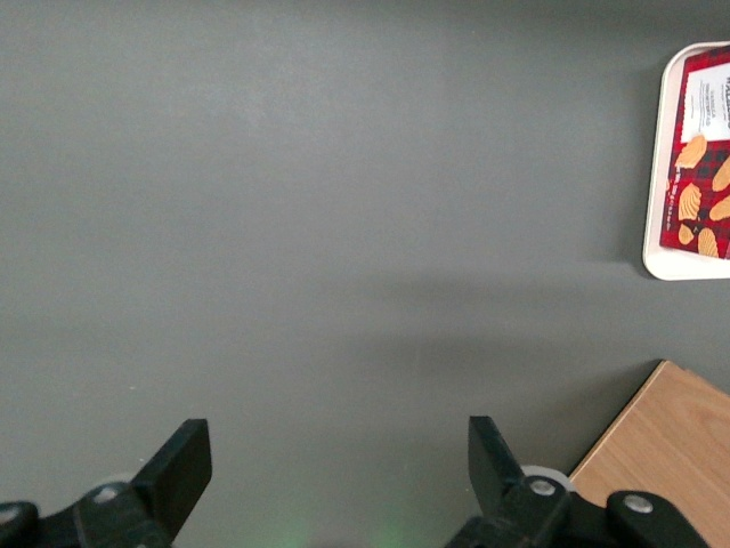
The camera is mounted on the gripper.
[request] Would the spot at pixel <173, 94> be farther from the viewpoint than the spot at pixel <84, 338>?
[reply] No
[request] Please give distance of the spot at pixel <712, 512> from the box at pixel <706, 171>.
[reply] Best guess: 13.8 inches.
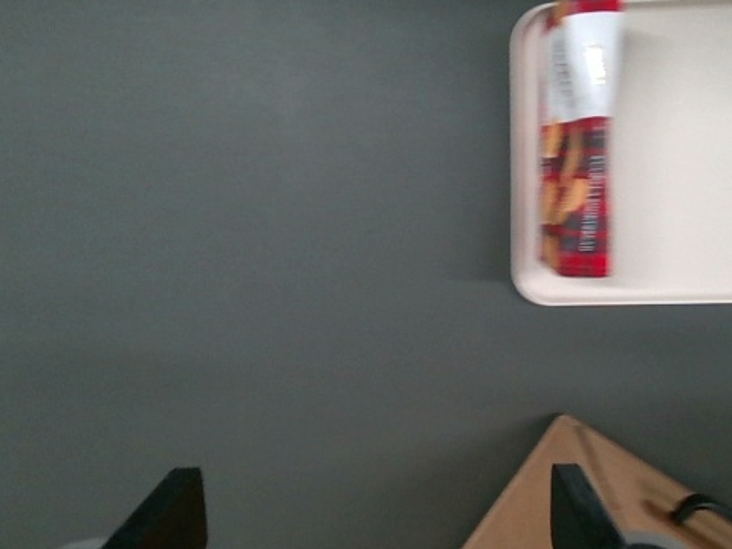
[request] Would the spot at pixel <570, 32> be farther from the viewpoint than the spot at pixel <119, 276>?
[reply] No
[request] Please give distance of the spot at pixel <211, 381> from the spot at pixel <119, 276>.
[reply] Best guess: 5.5 inches.
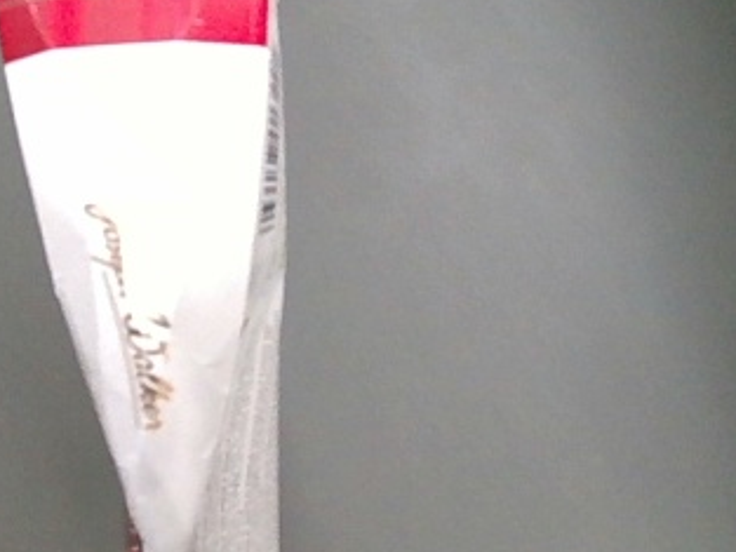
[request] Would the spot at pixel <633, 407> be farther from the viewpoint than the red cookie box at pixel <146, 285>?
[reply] Yes
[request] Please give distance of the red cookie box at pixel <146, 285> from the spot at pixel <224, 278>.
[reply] Best guess: 0.4 inches.
